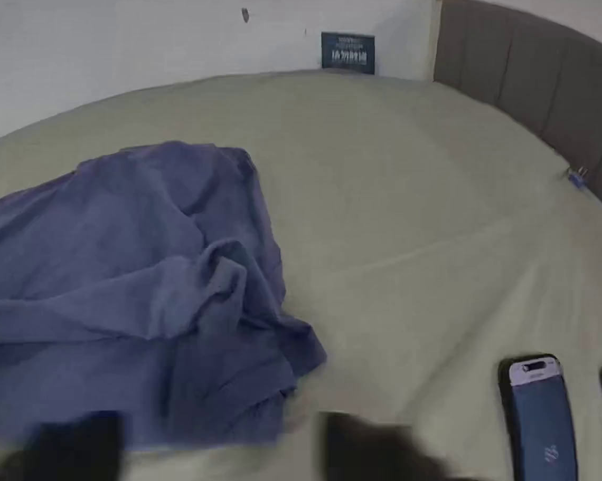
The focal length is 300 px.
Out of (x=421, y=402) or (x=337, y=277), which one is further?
(x=337, y=277)

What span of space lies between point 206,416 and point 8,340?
198 millimetres

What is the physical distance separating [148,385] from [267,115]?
0.450m

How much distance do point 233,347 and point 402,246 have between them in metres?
0.173

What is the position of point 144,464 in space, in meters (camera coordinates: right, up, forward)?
(-0.087, -0.135, 0.127)

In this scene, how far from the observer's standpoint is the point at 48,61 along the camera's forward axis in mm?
606

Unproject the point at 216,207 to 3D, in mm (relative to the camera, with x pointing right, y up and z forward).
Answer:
(-74, 31, 261)

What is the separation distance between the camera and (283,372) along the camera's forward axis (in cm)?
17.9

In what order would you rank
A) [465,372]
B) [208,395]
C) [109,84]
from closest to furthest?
[208,395] → [465,372] → [109,84]

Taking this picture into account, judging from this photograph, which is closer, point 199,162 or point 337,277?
point 337,277

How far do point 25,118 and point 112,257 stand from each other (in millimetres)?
992

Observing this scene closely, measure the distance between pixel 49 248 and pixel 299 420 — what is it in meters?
0.285

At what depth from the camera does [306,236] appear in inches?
10.62

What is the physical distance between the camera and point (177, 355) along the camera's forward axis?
0.575ft

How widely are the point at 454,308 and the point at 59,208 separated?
1.361ft

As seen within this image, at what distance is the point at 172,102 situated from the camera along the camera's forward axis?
57.7 cm

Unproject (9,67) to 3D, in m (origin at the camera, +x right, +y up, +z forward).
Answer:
(-0.874, 0.634, 0.550)

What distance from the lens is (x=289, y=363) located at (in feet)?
0.615

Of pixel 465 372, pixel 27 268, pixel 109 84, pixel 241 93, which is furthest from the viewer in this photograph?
pixel 109 84

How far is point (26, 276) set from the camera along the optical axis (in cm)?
20.4

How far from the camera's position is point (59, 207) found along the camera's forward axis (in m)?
0.270

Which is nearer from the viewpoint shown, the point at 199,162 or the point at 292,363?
the point at 292,363

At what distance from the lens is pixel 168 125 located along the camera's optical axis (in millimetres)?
467
